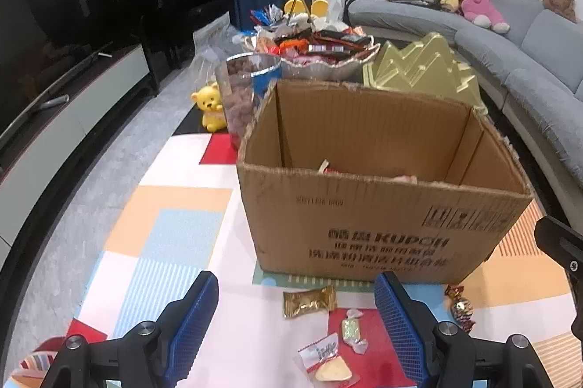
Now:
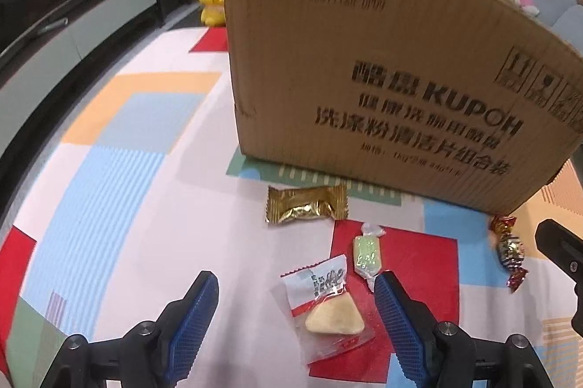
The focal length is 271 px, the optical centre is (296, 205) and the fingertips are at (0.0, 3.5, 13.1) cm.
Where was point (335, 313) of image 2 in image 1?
[333, 369]
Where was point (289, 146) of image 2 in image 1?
[293, 266]
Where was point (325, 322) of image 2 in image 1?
[327, 374]
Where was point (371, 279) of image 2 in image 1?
[354, 345]
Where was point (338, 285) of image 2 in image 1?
[333, 352]
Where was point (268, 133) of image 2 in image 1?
[279, 261]
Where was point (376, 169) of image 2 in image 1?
[353, 273]
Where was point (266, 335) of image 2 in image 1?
[292, 386]
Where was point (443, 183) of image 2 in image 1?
[402, 275]
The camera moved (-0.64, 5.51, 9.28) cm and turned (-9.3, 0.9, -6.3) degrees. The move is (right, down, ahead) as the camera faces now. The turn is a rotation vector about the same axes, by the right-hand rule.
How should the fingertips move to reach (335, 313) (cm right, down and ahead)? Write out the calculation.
Same point in image 1: (333, 369)
Lens distortion: large, but it mostly cancels out here
Corrected for the turn = (333, 369) rotated by (9.3, -0.9, 6.3) degrees = (311, 316)
Disparity in x = 311 − 335 = -24 px
Pixels from centre = 311 − 296 = 15 px
Depth = (focal length × move right − pixels from centre × move ahead) / disparity = (271 × (-0.64) − 15 × 9.28) / (-24) = (-173.44 − 139.2) / (-24) = -312.64 / (-24) = 13.0 cm
Right of the camera ≈ 2.0 cm
Down from the camera ≈ 5.6 cm
From the fingertips = (right, down, depth) − fingertips = (2.0, 5.6, 13.0) − (0.0, 3.5, 13.1) = (2.0, 2.1, -0.1) cm
Between the fingers? no
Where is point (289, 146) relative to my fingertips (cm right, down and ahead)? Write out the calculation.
Same point in image 1: (293, 266)
Lens distortion: small
Corrected for the turn = (293, 266) rotated by (9.3, -0.9, 6.3) degrees = (285, 220)
Disparity in y = 220 − 146 = 74 px
Pixels from centre = 220 − 205 = 15 px
Depth = (focal length × move down − pixels from centre × move ahead) / disparity = (271 × 5.51 − 15 × 9.28) / 74 = (1493.21 − 139.2) / 74 = 1354.01 / 74 = 18.3 cm
Right of the camera = (x − centre x) × depth / focal length = (289 − 296) × 18.3 / 271 = -0.5 cm
Down from the camera = (y − centre y) × depth / focal length = (146 − 205) × 18.3 / 271 = -4.0 cm
From the fingertips = (right, down, depth) − fingertips = (-0.5, -4.0, 18.3) − (0.0, 3.5, 13.1) = (-0.5, -7.5, 5.2) cm
Between the fingers? no
